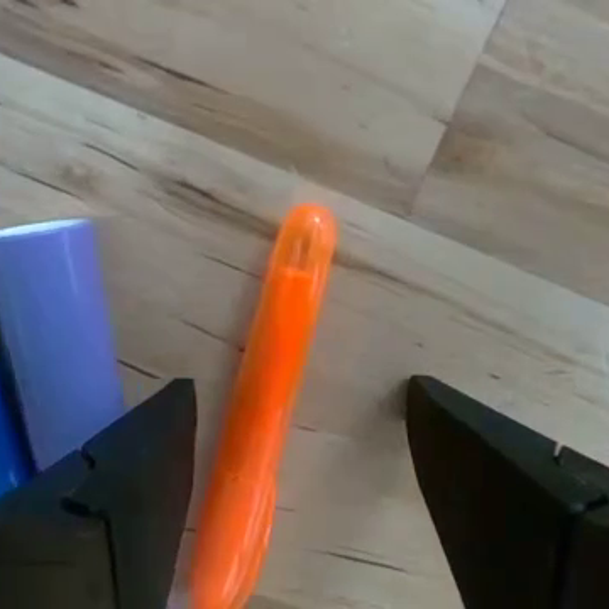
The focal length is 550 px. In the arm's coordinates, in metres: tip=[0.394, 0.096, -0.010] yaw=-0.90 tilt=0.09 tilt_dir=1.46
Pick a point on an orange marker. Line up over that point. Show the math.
Orange marker: pixel (266, 406)
Where the gripper would land: (309, 398)
Gap right in the image: about -0.008 m
Gap up in the image: about 0.001 m
Image right, in the arm's axes = (cos(yaw), sin(yaw)) = (cos(-0.90), sin(-0.90)) = (0.622, -0.783)
Image up, in the arm's axes = (-sin(yaw), cos(yaw)) = (0.783, 0.622)
Move = gap right * image right + gap up * image up = -0.008 * (0.622, -0.783) + 0.001 * (0.783, 0.622) = (-0.004, 0.007) m
New position = tip + move = (0.394, 0.096) + (-0.004, 0.007) = (0.390, 0.103) m
Length of the move = sqrt((-0.004)^2 + 0.007^2) = 0.008 m
Already lined up (within 0.02 m)? 0.008 < 0.02, so yes
